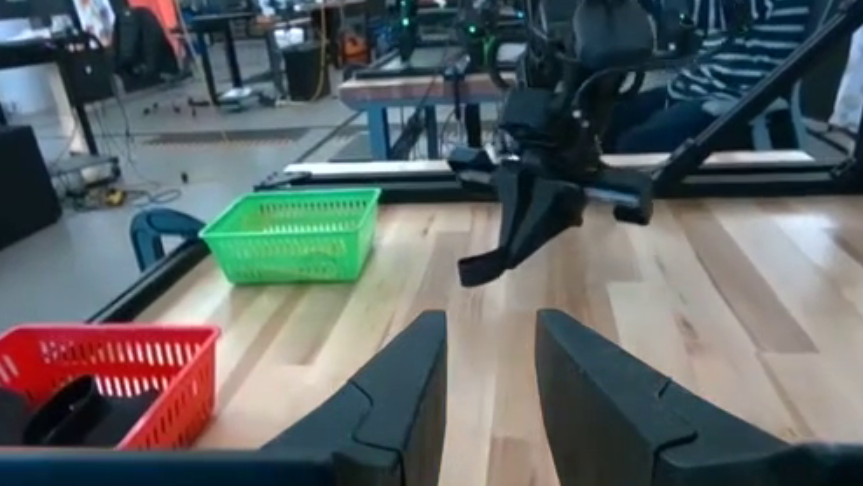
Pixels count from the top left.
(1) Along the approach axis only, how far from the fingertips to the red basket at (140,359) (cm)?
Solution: 22.4
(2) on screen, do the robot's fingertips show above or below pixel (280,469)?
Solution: above
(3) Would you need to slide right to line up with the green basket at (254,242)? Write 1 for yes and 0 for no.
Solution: 0
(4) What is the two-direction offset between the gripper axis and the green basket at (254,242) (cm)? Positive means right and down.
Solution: (-18.3, 12.0)
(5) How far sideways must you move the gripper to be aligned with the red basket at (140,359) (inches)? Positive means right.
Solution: -8.3
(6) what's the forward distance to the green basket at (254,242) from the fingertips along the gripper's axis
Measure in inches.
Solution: 14.9
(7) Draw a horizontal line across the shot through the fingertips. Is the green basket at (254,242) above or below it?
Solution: above
